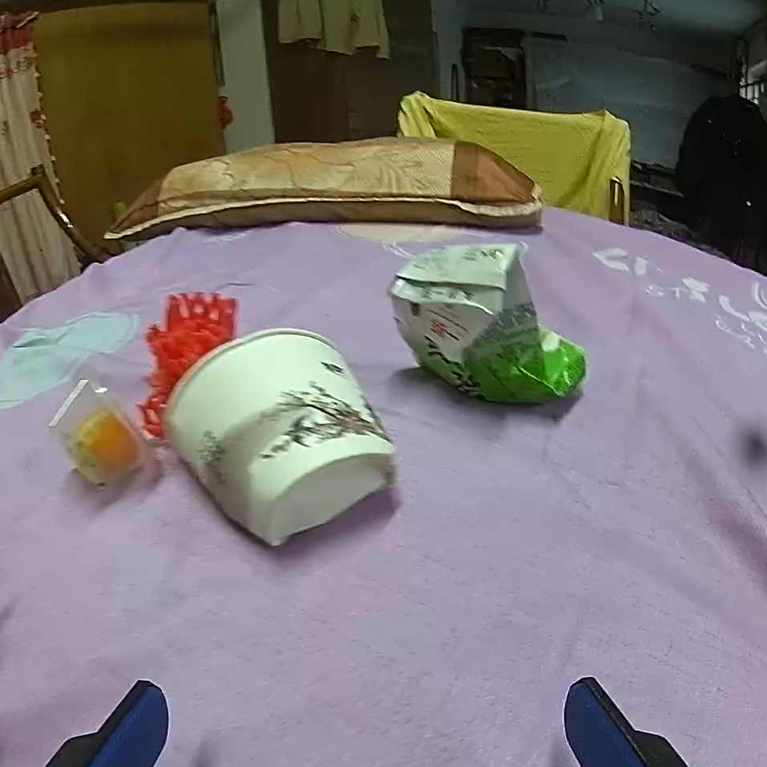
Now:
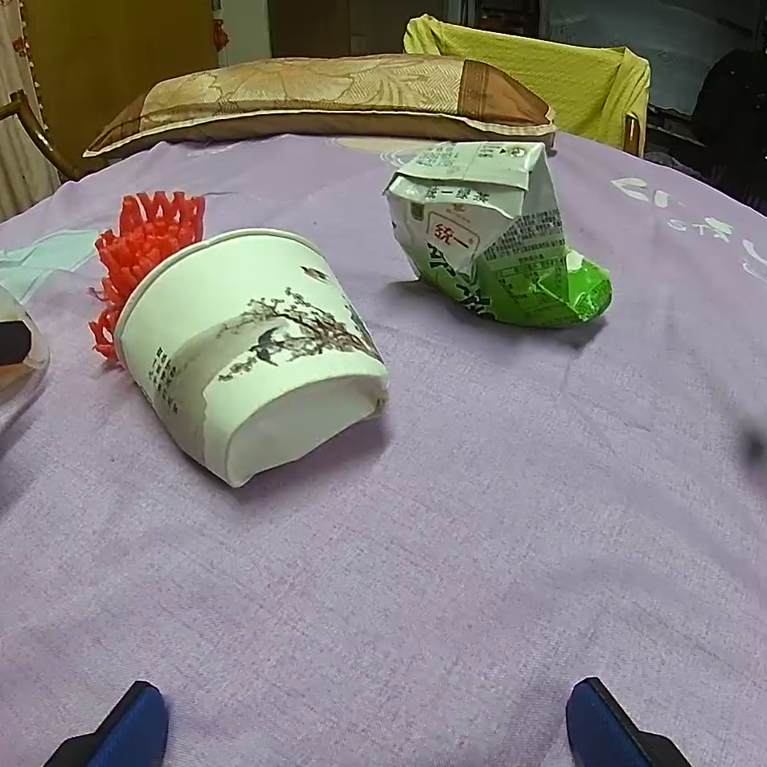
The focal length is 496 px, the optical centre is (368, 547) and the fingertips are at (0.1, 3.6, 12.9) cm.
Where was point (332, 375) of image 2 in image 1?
[351, 454]
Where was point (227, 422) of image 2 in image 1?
[268, 493]
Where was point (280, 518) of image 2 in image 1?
[312, 570]
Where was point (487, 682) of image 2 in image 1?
[482, 692]
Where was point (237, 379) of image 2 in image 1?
[276, 458]
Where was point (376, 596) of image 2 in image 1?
[391, 629]
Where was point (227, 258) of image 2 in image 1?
[261, 355]
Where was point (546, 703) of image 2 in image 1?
[532, 708]
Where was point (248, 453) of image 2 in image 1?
[284, 519]
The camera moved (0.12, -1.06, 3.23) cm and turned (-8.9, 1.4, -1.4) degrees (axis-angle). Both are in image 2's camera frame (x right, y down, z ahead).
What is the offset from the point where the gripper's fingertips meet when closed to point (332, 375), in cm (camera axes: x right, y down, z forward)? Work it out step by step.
Same point in image 1: (351, 454)
Lens distortion: too large to triangulate
Depth by eye ≈ 12.5 cm
Right of the camera ≈ -1.0 cm
Down from the camera ≈ -4.5 cm
Offset = (right, down, depth) − fingertips = (-1.0, -4.5, 12.5) − (0.1, 3.6, 12.9) = (-1.1, -8.1, -0.4) cm
Would the fingertips close on that exact spot? no
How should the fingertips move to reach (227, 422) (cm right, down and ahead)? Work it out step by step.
Same point in image 1: (268, 493)
Lens distortion: too large to triangulate
Depth by eye ≈ 12.2 cm
Right of the camera ≈ -3.7 cm
Down from the camera ≈ -3.2 cm
Offset = (right, down, depth) − fingertips = (-3.7, -3.2, 12.2) − (0.1, 3.6, 12.9) = (-3.8, -6.8, -0.7) cm
Would the fingertips close on that exact spot? no
